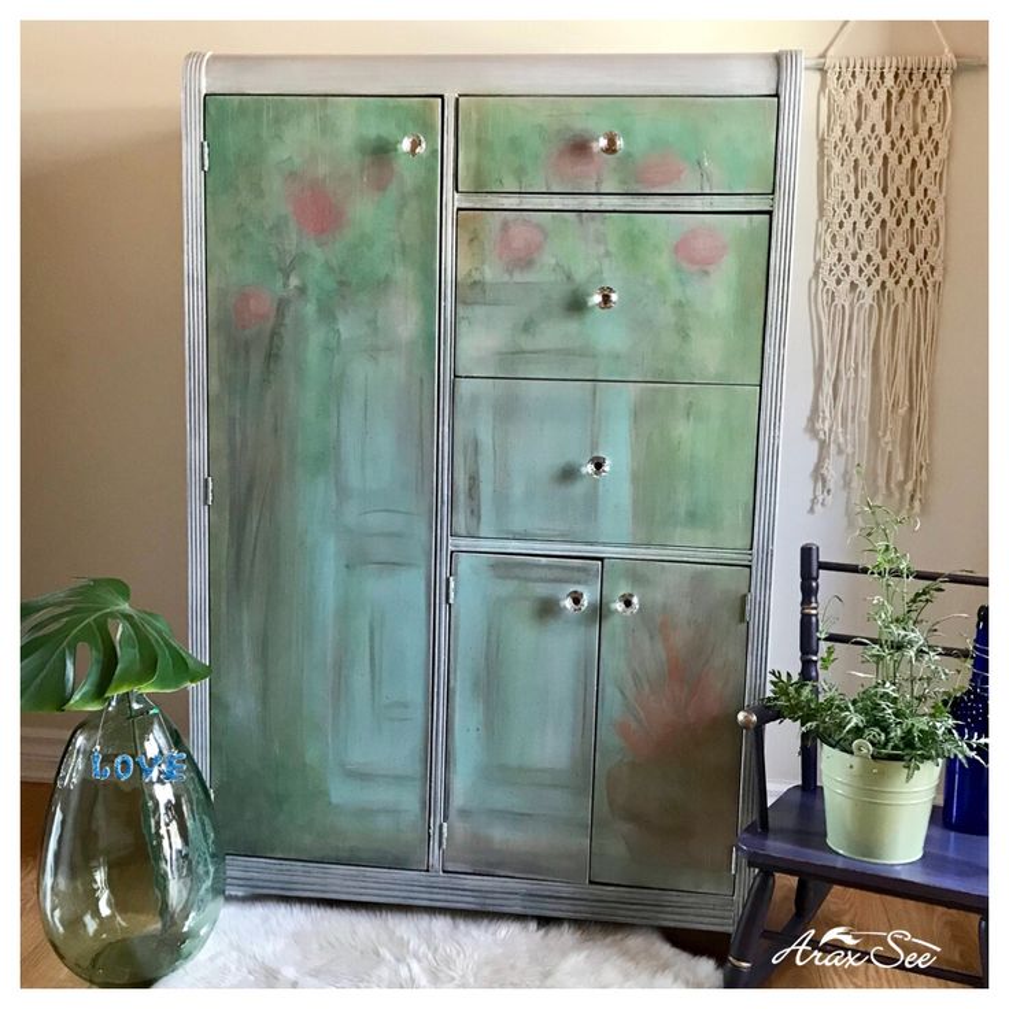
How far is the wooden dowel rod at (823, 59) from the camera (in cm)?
196.1
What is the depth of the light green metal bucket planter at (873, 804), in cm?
152.4
